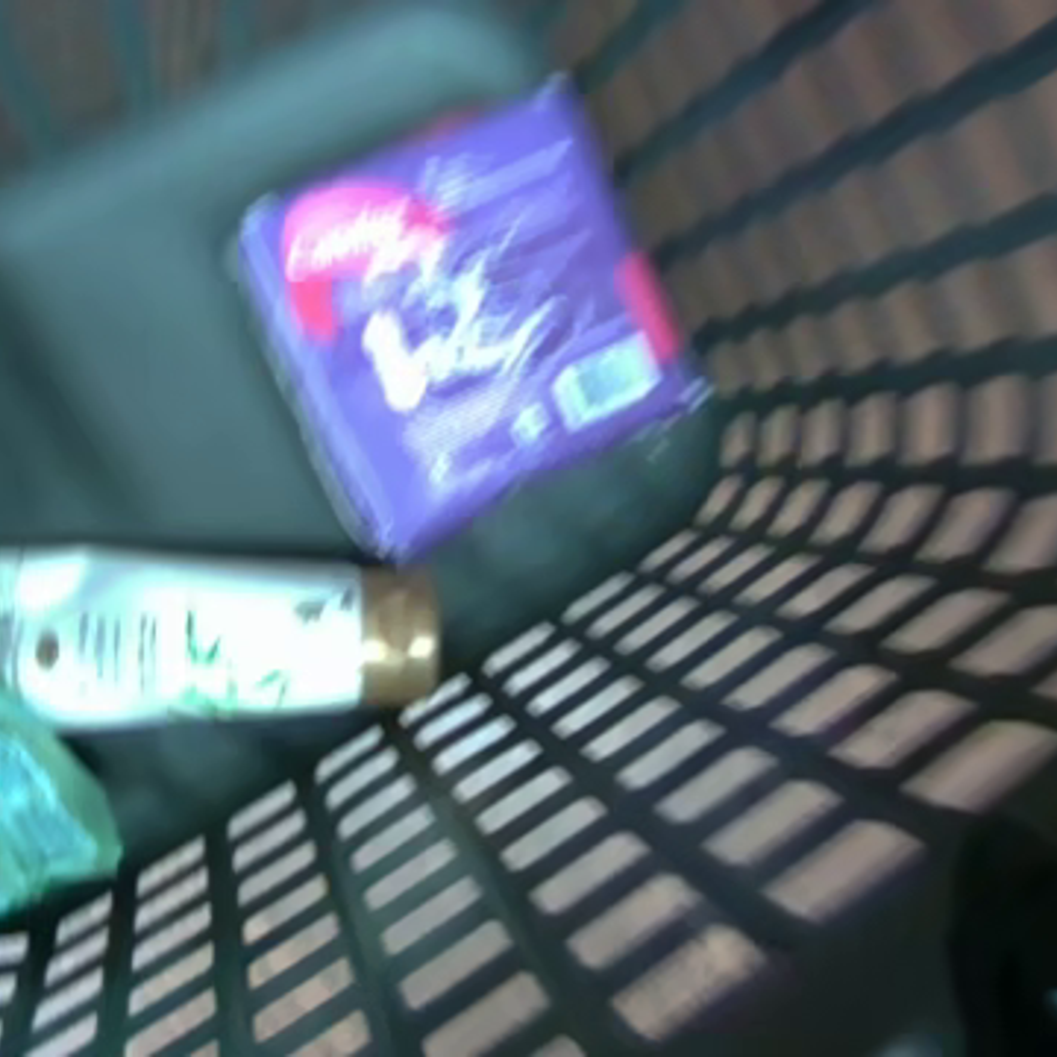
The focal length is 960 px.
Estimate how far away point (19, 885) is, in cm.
31.5
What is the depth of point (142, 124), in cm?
32.5
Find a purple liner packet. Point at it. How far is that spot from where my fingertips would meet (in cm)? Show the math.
Where the fingertips would meet: pixel (420, 869), depth ≈ 9.5 cm
Purple liner packet: pixel (447, 277), depth ≈ 30.7 cm
Forward = object depth - fingertip depth = 30.7 - 9.5 = 21.2 cm
Right of the fingertips ≈ 0.7 cm
Down from the fingertips ≈ -11.6 cm
Distance = sqrt(forward^2 + right^2 + down^2) = sqrt(21.2^2 + 0.7^2 + (-11.6)^2) = 24.2 cm
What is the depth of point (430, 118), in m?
0.349
